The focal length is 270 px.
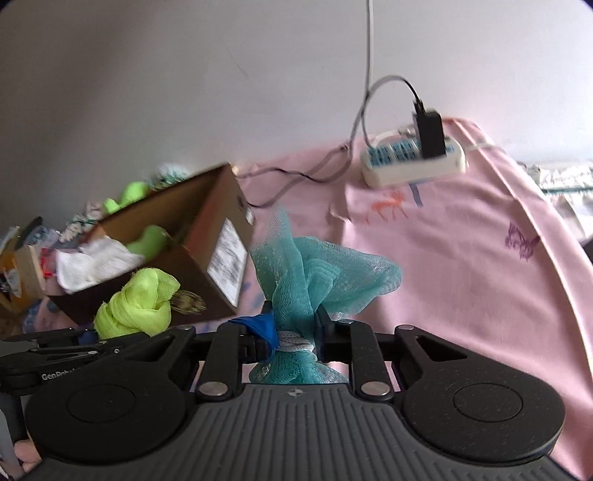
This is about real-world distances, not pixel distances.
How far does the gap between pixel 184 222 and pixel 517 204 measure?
1.732 feet

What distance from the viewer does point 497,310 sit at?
199mm

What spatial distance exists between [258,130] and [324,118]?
0.157 m

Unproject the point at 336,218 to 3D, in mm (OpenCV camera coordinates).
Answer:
(55, -30, 384)

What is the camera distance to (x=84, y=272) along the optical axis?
297 millimetres

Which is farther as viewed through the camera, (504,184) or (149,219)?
(149,219)

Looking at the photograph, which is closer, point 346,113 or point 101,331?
point 101,331

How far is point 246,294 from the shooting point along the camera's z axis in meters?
0.335

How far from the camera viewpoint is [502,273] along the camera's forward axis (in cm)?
22.4

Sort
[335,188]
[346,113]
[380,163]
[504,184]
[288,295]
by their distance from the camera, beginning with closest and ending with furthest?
1. [288,295]
2. [504,184]
3. [380,163]
4. [335,188]
5. [346,113]

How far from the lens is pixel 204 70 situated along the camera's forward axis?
51.9 cm

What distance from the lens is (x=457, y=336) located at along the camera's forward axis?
0.199 meters

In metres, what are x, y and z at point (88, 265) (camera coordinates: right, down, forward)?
(-0.294, 0.036, 0.307)

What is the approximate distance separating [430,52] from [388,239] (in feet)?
1.480

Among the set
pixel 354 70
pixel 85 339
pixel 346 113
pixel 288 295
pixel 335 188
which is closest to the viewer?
pixel 288 295

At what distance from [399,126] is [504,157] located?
0.266 metres

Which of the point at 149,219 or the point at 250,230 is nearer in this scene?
the point at 250,230

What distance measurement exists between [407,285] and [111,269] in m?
0.373

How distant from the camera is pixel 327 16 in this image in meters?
0.422

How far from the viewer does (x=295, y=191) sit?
1.610 feet

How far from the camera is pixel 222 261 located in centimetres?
31.1

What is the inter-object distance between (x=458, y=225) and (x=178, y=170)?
2.106 ft

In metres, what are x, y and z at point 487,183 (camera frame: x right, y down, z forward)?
(0.280, -0.083, 0.329)
